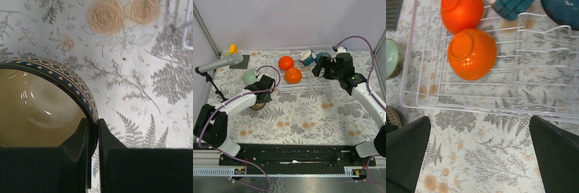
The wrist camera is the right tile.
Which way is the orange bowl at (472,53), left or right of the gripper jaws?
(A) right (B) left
(B)
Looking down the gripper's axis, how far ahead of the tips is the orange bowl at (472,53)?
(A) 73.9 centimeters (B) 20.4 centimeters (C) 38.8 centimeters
(B)
